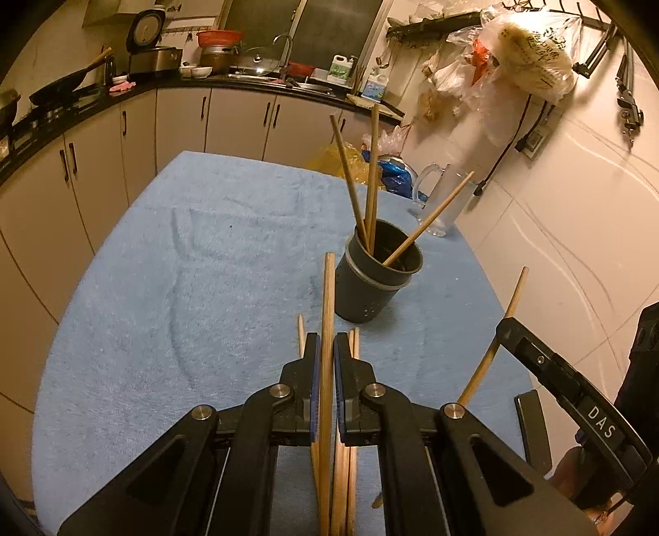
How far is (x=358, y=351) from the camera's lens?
27.7 centimetres

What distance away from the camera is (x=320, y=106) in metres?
1.15

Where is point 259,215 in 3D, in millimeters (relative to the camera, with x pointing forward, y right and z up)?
(383, -107, 92)

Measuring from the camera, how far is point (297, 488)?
6.28 inches

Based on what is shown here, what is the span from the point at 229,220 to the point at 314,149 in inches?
46.63

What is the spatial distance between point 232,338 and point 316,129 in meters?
1.34

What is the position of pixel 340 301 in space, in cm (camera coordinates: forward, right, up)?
(29.3, 1.5, -3.2)

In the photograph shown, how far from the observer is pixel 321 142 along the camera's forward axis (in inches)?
51.85

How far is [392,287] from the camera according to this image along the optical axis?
253mm

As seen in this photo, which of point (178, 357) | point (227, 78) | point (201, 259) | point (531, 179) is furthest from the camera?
point (227, 78)

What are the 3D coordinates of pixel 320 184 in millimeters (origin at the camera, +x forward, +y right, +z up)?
(512, -15, 188)

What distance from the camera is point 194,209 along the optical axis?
0.35 meters

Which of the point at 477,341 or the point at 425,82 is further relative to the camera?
the point at 425,82

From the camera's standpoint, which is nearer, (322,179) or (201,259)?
(201,259)

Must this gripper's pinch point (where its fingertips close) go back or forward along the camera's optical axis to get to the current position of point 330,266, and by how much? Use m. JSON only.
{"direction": "forward", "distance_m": 0.024}

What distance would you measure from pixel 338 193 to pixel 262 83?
108.0cm

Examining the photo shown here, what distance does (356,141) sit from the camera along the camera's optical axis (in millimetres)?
1320

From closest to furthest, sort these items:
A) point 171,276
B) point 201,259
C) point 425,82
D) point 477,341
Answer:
point 171,276
point 201,259
point 477,341
point 425,82

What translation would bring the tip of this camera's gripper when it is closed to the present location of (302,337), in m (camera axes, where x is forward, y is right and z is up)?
(0.134, -0.026, -0.033)

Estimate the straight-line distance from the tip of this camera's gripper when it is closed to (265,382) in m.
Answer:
0.13

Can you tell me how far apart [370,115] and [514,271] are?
113.1cm

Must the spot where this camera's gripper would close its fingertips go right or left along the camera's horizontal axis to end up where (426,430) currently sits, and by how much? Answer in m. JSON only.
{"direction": "right", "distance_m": 0.031}

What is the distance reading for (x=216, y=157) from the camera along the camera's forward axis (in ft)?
1.56

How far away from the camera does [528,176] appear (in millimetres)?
483

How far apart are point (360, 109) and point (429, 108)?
0.46m

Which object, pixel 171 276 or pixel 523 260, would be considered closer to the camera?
pixel 171 276

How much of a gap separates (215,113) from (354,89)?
38.61 inches
